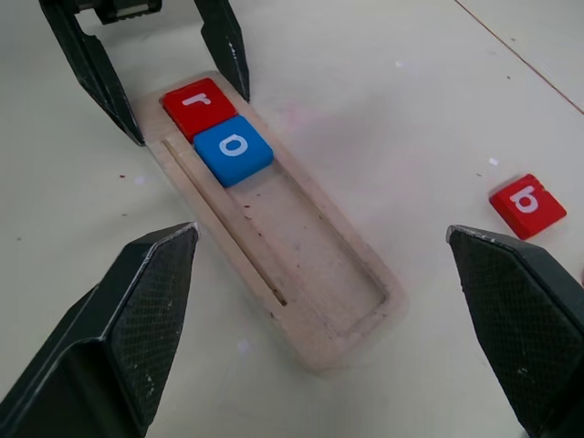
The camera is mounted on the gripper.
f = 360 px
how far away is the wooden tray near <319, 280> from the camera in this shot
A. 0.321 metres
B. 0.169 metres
B
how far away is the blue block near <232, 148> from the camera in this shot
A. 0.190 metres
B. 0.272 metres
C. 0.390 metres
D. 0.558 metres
A
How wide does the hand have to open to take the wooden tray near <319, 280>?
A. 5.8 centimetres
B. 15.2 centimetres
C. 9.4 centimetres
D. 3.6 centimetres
A
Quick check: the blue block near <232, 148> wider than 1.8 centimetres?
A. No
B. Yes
B
